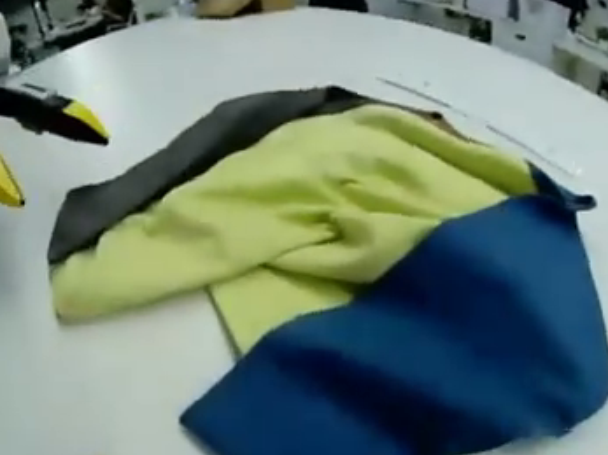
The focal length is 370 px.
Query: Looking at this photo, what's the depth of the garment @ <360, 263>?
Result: 7.3 inches
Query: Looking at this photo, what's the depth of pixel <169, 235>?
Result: 8.4 inches
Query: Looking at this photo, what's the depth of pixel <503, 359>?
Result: 5.7 inches
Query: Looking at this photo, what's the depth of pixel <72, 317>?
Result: 7.1 inches
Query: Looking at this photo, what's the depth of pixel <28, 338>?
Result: 6.6 inches
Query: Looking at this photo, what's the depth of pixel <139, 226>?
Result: 8.7 inches
